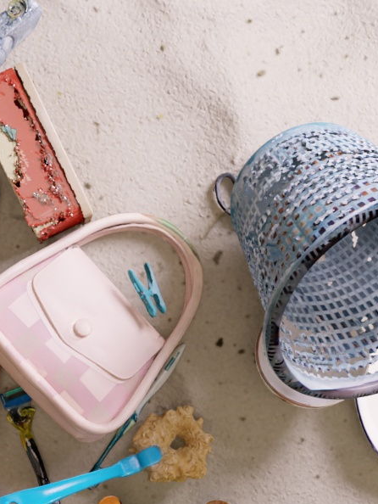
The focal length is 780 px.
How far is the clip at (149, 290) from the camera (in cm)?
78.7
